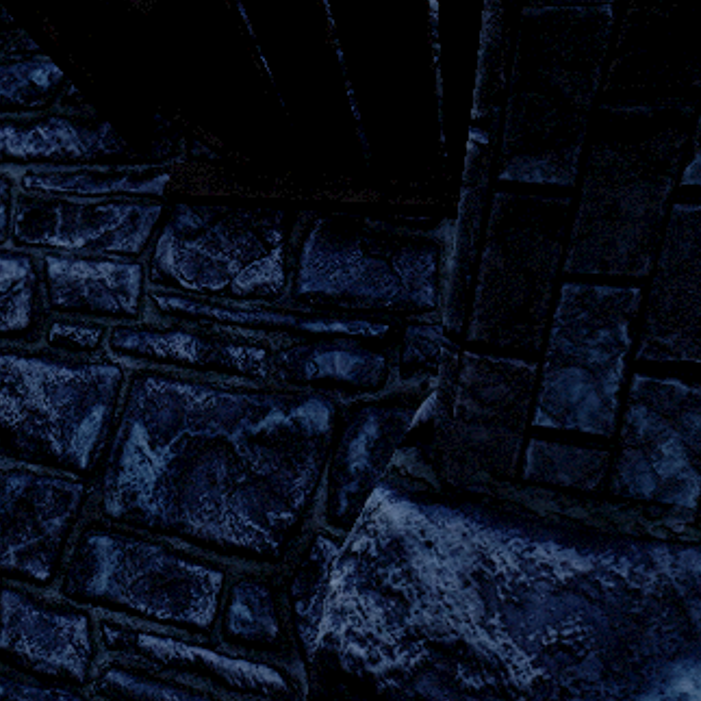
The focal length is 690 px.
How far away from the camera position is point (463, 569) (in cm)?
156

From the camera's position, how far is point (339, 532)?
3.21 meters

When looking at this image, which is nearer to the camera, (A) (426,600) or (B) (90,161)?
(A) (426,600)

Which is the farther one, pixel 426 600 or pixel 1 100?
pixel 1 100

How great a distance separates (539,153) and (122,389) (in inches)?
103

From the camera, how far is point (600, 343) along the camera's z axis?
1.60 meters

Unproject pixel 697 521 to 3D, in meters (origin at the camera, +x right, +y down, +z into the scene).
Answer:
(0.68, 0.35, 1.52)

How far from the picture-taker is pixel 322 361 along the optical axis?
11.2ft

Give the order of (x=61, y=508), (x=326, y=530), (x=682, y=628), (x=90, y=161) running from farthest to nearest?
(x=90, y=161) → (x=61, y=508) → (x=326, y=530) → (x=682, y=628)

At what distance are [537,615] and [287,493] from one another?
1909mm

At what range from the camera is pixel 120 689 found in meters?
3.18

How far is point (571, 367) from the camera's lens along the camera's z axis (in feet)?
5.26

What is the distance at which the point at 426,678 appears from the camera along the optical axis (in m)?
1.52

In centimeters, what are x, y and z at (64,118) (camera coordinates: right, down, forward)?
(-171, -138, 405)

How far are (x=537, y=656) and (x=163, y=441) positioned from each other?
239 centimetres

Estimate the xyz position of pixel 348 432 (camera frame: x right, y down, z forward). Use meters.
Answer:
(-0.02, 0.40, 3.32)

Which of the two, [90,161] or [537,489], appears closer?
[537,489]

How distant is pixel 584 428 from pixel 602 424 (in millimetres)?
34

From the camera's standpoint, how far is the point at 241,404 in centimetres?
344

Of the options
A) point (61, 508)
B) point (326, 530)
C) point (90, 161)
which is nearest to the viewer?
point (326, 530)

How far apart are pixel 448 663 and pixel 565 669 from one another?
230mm

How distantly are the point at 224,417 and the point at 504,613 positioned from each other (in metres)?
2.15

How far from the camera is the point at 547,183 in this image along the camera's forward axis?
1.57 metres
